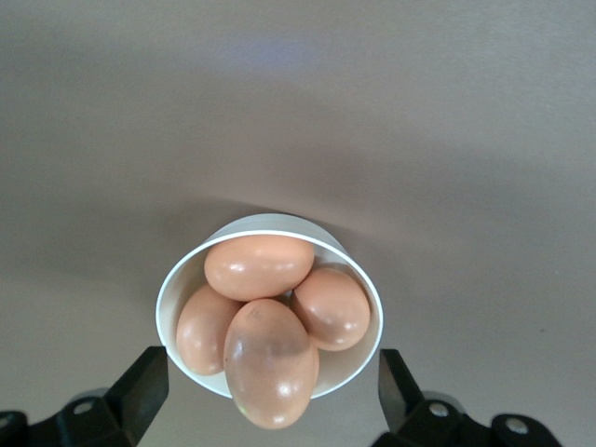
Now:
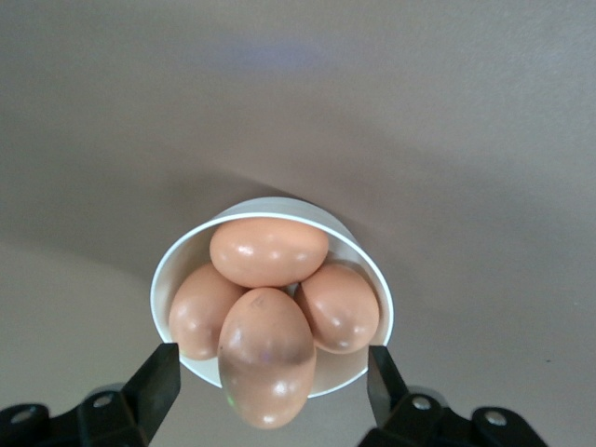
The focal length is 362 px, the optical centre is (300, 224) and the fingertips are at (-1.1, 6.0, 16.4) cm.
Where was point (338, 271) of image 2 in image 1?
[327, 274]
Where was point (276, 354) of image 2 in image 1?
[276, 359]
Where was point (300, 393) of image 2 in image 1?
[303, 392]
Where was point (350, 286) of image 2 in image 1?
[339, 287]
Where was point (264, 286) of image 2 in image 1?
[259, 298]
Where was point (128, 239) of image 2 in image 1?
[129, 271]
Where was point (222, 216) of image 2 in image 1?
[212, 239]
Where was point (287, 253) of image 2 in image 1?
[276, 265]
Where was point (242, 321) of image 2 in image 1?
[242, 333]
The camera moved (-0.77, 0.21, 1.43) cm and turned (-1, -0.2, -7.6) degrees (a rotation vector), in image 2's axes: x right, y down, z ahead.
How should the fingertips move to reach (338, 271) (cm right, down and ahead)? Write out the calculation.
Match in image 1: (327, 274)
Lens distortion: small
With the camera's turn undone = (327, 274) rotated by (1, 0.2, 7.6) degrees = (322, 271)
Disparity in x = 322 - 338 = -16 px
Pixels from centre = 322 - 300 = 22 px
Depth = (focal length * move right - pixels from centre * move ahead) / disparity = (362 * (-0.77) - 22 * 1.43) / (-16) = (-278.74 - 31.46) / (-16) = -310.2 / (-16) = 19.4 cm
Right of the camera = (x - centre x) * depth / focal length = (338 - 300) * 19.4 / 362 = 2.0 cm
Down from the camera = (y - centre y) * depth / focal length = (271 - 224) * 19.4 / 362 = 2.5 cm
From the fingertips = (right, down, depth) - fingertips = (2.0, 2.5, 19.4) - (-1.1, 6.0, 16.4) = (3.1, -3.5, 3.0) cm
Would the fingertips close on that exact spot? no
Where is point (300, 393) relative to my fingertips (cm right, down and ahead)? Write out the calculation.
Match in image 1: (303, 392)
Lens distortion: small
With the camera's turn undone = (303, 392) rotated by (1, 0.2, 7.6) degrees = (283, 383)
Disparity in x = 283 - 300 = -17 px
Pixels from centre = 283 - 300 = -17 px
Depth = (focal length * move right - pixels from centre * move ahead) / disparity = (362 * (-0.77) - (-17) * 1.43) / (-17) = (-278.74 - (-24.31)) / (-17) = -254.43 / (-17) = 15.0 cm
Right of the camera = (x - centre x) * depth / focal length = (300 - 300) * 15.0 / 362 = 0.0 cm
Down from the camera = (y - centre y) * depth / focal length = (393 - 224) * 15.0 / 362 = 7.0 cm
From the fingertips = (right, down, depth) - fingertips = (0.0, 7.0, 15.0) - (-1.1, 6.0, 16.4) = (1.1, 1.0, -1.4) cm
Would the fingertips close on that exact spot? yes
